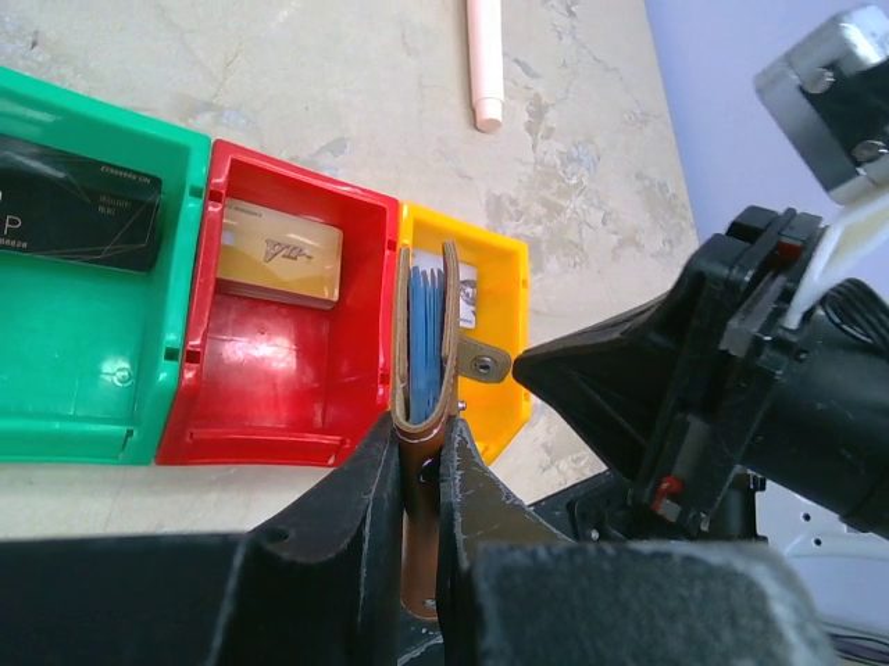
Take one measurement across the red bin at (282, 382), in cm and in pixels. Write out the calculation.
True size ≈ 17.8 cm
Opposite edges: (266, 463), (318, 175)
Apparent size = √((318 − 266)² + (463 − 175)²) = 293 px
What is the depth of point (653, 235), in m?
0.687
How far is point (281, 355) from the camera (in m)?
0.378
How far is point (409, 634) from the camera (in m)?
0.400
